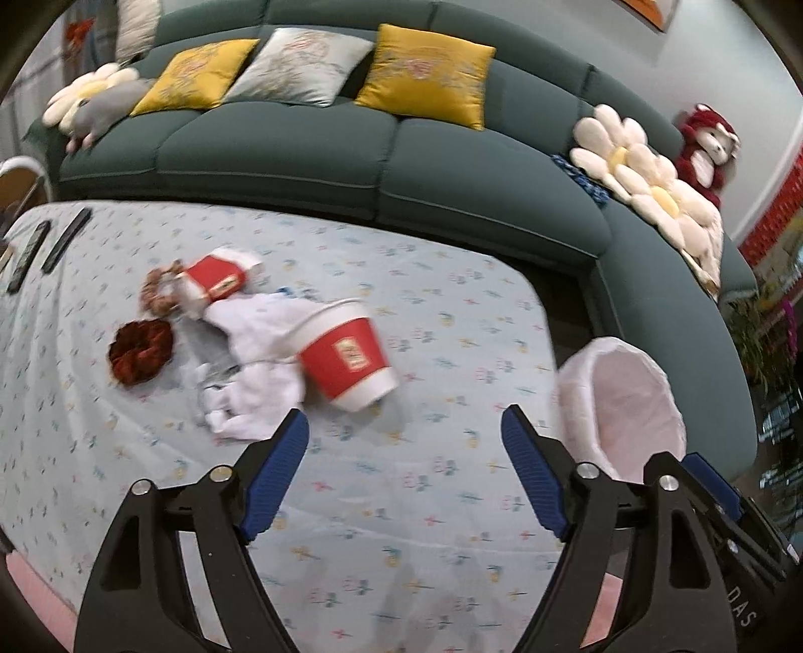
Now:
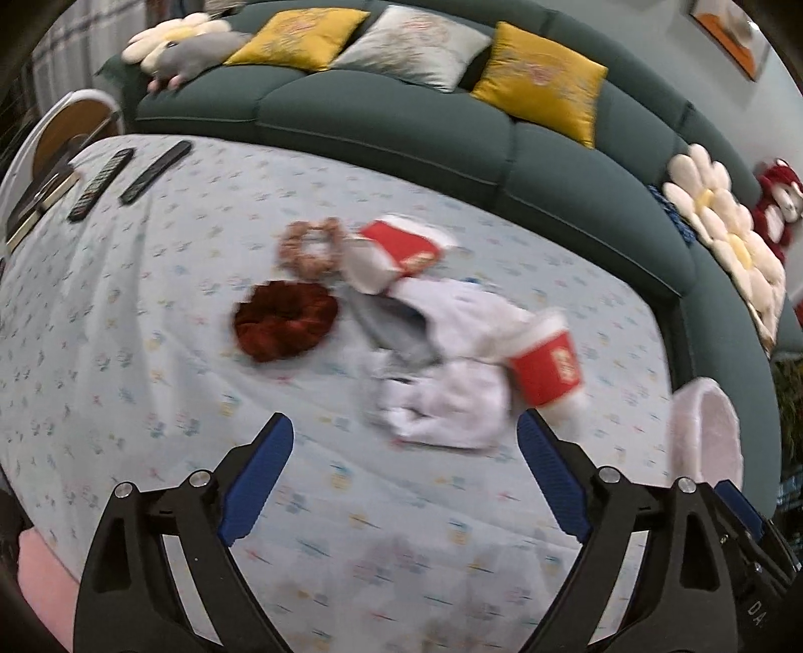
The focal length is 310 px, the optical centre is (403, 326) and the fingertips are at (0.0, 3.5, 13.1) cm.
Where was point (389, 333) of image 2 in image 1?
[208, 350]
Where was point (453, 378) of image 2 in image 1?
[247, 381]
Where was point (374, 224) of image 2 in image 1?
[203, 259]
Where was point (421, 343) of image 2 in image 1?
[227, 354]
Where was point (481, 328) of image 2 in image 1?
[274, 333]
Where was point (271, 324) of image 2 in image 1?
[128, 356]
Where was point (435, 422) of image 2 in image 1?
[241, 419]
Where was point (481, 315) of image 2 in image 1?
[272, 321]
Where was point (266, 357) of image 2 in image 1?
[128, 381]
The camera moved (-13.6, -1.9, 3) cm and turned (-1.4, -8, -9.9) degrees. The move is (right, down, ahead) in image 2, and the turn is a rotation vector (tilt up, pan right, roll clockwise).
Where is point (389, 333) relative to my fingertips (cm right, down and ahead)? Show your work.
In image 1: (208, 350)
Lens distortion: too large to triangulate
Estimated depth ≈ 24.7 cm
Right of the camera = (x − centre x) × depth ÷ focal length = (389 − 403) × 24.7 ÷ 310 = -1.1 cm
Down from the camera = (y − centre y) × depth ÷ focal length = (333 − 326) × 24.7 ÷ 310 = 0.6 cm
Offset = (right, down, depth) − fingertips = (-1.1, 0.6, 24.7) − (0.0, 3.5, 13.1) = (-1.1, -2.9, 11.6) cm
Between the fingers? no
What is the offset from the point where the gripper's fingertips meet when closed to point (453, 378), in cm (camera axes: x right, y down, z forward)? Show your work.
In image 1: (247, 381)
Lens distortion: too large to triangulate
Estimated depth ≈ 21.6 cm
Right of the camera = (x − centre x) × depth ÷ focal length = (453 − 403) × 21.6 ÷ 310 = 3.5 cm
Down from the camera = (y − centre y) × depth ÷ focal length = (378 − 326) × 21.6 ÷ 310 = 3.6 cm
Offset = (right, down, depth) − fingertips = (3.5, 3.6, 21.6) − (0.0, 3.5, 13.1) = (3.5, 0.1, 8.5) cm
Between the fingers? no
